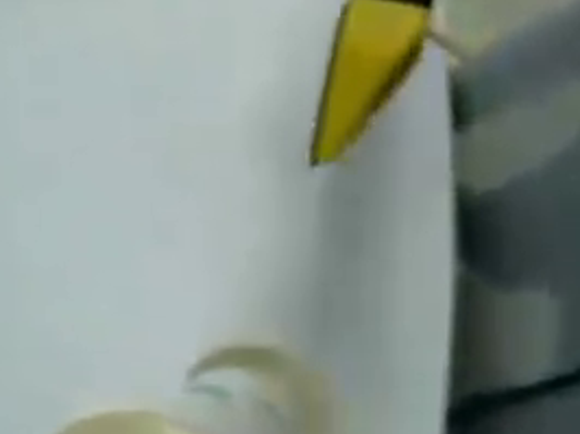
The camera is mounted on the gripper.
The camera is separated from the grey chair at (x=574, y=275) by 10.1 in.
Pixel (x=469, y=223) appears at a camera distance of 13.7 in.
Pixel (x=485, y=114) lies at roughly 13.3 in from the camera.
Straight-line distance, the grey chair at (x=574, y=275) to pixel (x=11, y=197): 15.7 in.
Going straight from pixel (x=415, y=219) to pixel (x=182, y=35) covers 8.7 in.
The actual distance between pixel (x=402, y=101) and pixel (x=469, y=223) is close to 4.3 in.
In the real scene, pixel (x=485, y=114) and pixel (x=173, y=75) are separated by 9.3 in, point to point.
